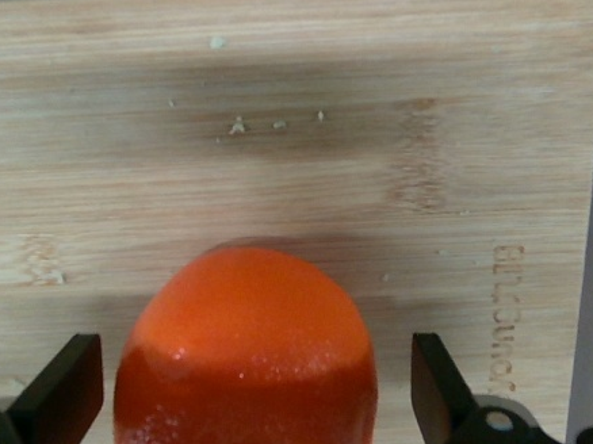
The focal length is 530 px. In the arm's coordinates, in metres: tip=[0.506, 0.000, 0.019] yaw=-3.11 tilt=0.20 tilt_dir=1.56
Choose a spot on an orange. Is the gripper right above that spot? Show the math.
Orange: pixel (247, 358)
Going straight down, the gripper lands at: (260, 321)
Gap right in the image ≈ 0.000 m
Gap up in the image ≈ 0.024 m (measured parallel to the ground, though from here the point appears below the landing spot)
Image right, in the arm's axes = (cos(yaw), sin(yaw)) = (cos(-3.11), sin(-3.11)) = (-1.000, -0.032)
Image up, in the arm's axes = (-sin(yaw), cos(yaw)) = (0.032, -1.000)
Move = gap right × image right + gap up × image up = 0.000 × (-1.000, -0.032) + 0.024 × (0.032, -1.000) = (0.001, -0.024) m
Target = tip + move = (0.506, 0.000) + (0.001, -0.024) = (0.507, -0.024) m
Distance to move = √(0.001² + (-0.024)²) = 0.024 m
Lined up (within 0.02 m)? 0.024 ≥ 0.02, so no
